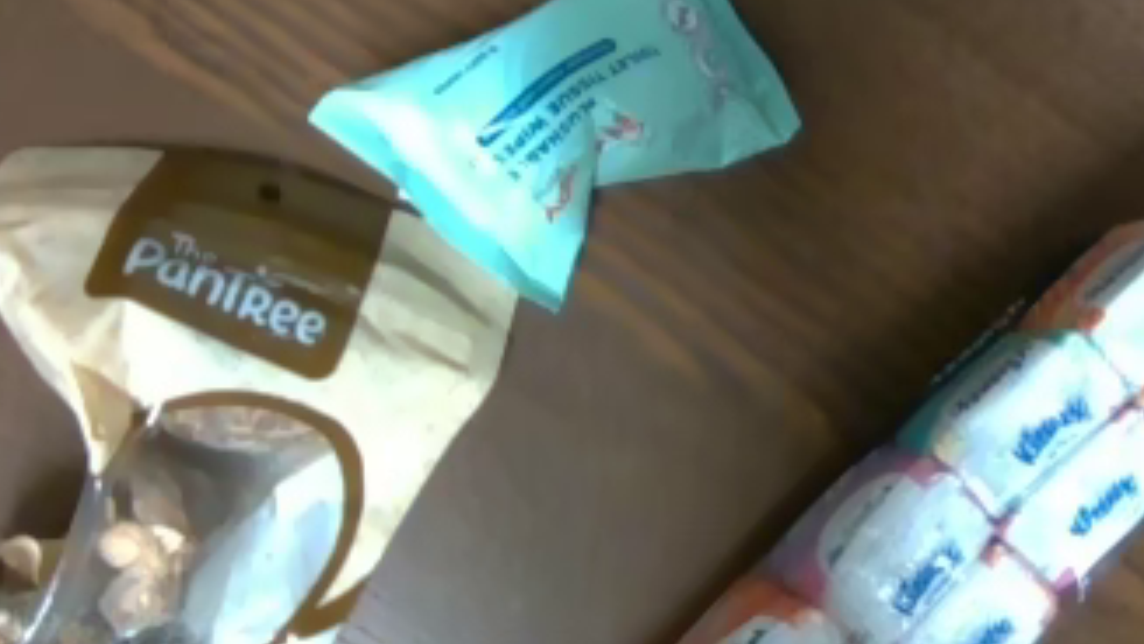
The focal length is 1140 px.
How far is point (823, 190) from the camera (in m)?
0.380
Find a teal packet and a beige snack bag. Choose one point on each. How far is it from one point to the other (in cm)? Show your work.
Teal packet: pixel (620, 92), depth ≈ 32.6 cm
Beige snack bag: pixel (257, 323), depth ≈ 31.1 cm
Gap in the image plane ≈ 11.9 cm
Depth gap = 32.6 - 31.1 = 1.5 cm
Distance = sqrt(gap in the image plane^2 + depth gap^2) = sqrt(11.9^2 + 1.5^2) = 12.0 cm
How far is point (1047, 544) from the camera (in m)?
0.317
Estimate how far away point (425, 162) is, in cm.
31.8
